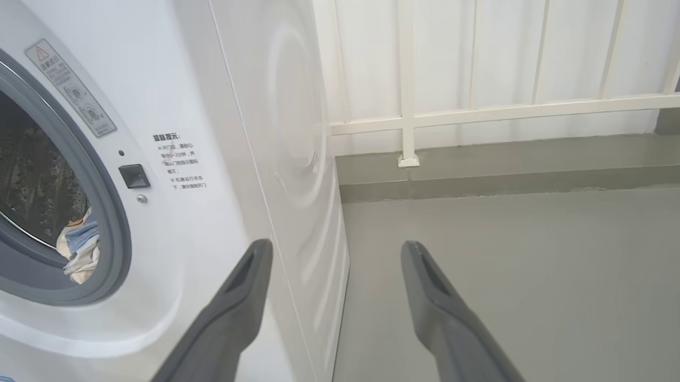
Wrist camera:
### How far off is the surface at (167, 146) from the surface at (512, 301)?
70.3 cm

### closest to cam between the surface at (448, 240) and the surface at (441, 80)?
The surface at (448, 240)

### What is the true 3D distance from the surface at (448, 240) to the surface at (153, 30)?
83.9 cm

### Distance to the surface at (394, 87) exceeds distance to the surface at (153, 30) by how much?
92.2 cm

